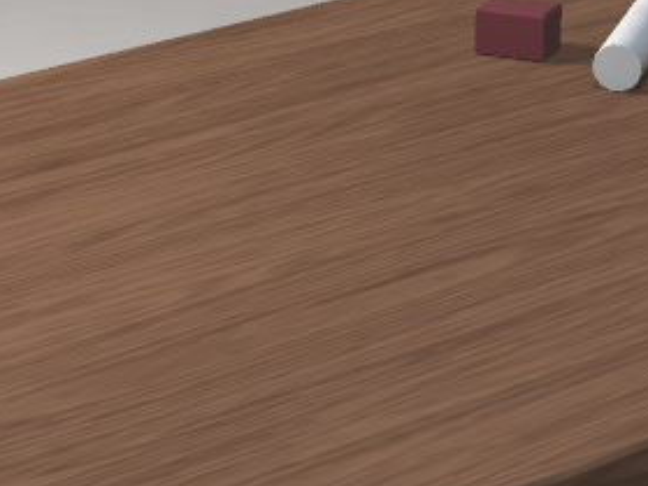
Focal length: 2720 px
> Which one's nearer, the spot at (147, 184) or the spot at (382, 459)?
It looks like the spot at (382, 459) is nearer.
> What's farther from the viewpoint: the spot at (516, 8) or the spot at (66, 445)?
The spot at (516, 8) is more distant.
> Estimate the camera's range to the spot at (500, 29).
The spot at (500, 29) sits about 4.7 ft away.
> what is distance of the spot at (479, 189) to the camera
4.2 ft.
> Please tell me the depth of the spot at (105, 249) as seen from the camera.
3.9 ft.
> Estimate the true distance between the spot at (66, 445) and the spot at (147, 184).
Best guess: 0.9 ft.
